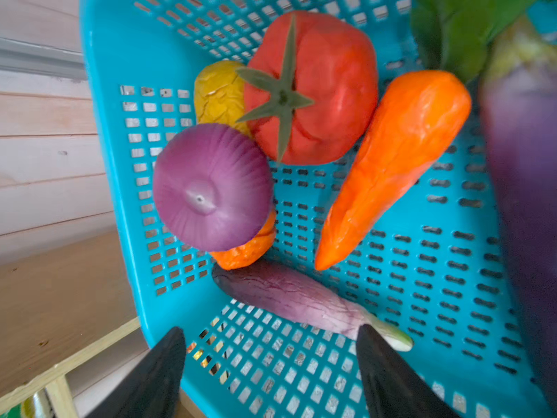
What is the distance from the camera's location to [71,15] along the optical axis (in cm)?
25.2

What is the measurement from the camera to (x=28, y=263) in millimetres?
318

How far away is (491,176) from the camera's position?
10.6cm

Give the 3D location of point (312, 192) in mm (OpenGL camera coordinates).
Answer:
(26, 13, -190)

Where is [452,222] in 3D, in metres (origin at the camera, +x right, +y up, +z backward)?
(0.102, -0.007, -0.141)

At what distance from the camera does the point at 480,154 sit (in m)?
0.13

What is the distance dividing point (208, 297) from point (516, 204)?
23.1cm

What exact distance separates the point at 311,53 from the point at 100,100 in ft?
0.49

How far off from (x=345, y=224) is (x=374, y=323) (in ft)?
0.22

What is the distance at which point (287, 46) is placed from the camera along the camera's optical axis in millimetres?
108

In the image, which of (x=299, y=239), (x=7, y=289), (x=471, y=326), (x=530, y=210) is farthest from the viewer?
(x=7, y=289)

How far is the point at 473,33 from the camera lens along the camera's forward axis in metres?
0.09

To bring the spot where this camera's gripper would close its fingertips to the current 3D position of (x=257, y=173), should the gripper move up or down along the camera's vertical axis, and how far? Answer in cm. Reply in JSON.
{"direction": "up", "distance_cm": 6.8}

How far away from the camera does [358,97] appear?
0.11 metres

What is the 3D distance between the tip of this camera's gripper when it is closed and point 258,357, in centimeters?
11.0

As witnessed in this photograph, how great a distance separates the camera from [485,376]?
150mm

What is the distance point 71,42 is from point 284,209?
38.7 centimetres

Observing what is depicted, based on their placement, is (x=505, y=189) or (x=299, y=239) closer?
(x=505, y=189)

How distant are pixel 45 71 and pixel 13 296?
0.31 m

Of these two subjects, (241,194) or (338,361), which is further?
(338,361)

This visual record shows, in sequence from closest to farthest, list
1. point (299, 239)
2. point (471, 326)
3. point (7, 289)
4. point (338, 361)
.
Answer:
1. point (471, 326)
2. point (338, 361)
3. point (299, 239)
4. point (7, 289)

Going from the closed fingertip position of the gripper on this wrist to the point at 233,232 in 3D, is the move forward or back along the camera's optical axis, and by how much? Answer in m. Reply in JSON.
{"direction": "forward", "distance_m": 0.039}

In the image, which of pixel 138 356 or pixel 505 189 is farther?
pixel 138 356

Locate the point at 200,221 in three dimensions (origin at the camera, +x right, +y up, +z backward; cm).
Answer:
(-4.4, -0.6, -12.9)

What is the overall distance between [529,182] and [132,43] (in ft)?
0.74

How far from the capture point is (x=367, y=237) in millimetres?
172

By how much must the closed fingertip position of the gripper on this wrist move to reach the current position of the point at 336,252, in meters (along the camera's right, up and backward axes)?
(0.044, 0.021, -0.067)
